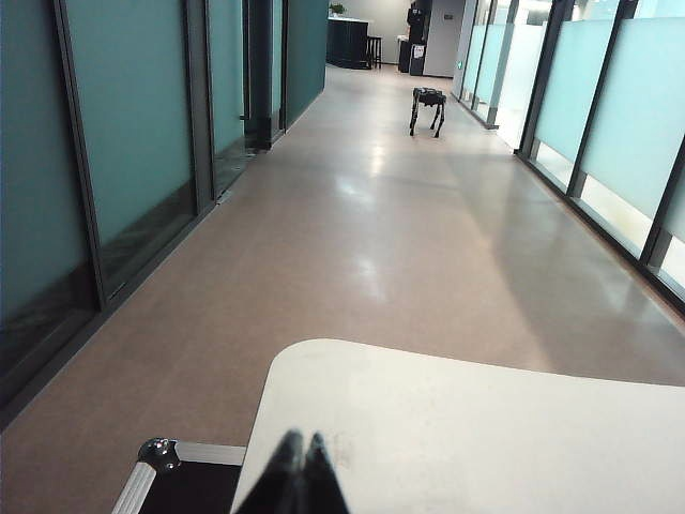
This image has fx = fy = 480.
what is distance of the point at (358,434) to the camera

About 33.1 cm.

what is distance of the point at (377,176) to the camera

About 365.2 cm.

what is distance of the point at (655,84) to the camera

About 251.4 cm.

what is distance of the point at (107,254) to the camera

About 175.5 cm.

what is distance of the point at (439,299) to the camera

About 207.4 cm.

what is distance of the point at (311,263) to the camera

About 227.2 cm.

